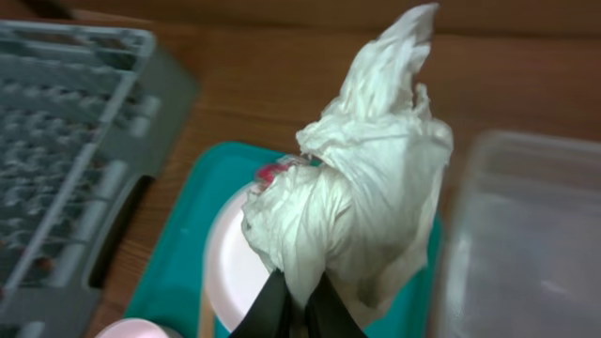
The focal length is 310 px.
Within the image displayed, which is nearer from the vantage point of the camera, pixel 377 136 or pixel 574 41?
pixel 377 136

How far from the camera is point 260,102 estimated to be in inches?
17.19

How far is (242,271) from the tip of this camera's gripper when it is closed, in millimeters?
266

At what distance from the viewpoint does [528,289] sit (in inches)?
10.92

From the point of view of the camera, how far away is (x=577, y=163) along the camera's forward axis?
243 millimetres

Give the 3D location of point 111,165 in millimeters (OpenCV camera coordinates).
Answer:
(-230, -3, 372)

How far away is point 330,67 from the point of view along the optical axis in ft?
1.411

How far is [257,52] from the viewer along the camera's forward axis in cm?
47.4

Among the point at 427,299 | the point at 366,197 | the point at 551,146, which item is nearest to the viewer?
the point at 366,197

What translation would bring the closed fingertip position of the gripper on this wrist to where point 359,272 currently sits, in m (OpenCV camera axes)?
(0.020, -0.001, 0.005)

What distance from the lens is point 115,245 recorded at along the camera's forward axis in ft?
1.330

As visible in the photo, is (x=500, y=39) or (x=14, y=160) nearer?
(x=500, y=39)

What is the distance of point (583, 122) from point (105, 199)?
54.8cm

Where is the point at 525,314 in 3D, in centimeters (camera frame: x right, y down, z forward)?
(20.5, 13.2, 27.2)

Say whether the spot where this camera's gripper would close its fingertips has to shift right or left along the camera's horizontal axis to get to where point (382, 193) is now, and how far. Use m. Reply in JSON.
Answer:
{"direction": "right", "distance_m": 0.027}

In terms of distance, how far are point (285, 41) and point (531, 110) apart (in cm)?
33.6

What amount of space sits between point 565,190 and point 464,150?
0.096 meters

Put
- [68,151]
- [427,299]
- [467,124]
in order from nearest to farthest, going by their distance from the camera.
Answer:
1. [427,299]
2. [467,124]
3. [68,151]

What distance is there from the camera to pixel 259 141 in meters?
0.412

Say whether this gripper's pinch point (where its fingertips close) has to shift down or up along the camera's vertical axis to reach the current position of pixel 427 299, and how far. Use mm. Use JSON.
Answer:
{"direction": "down", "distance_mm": 92}

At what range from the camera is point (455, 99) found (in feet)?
1.203

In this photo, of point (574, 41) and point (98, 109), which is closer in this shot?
point (574, 41)

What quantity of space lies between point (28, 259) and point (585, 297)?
525mm

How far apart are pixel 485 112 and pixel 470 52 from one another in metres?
0.089

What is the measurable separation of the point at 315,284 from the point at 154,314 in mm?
358

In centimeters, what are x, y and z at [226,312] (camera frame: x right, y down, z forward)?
(-7.5, 15.3, 32.0)

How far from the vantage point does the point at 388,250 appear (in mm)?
100
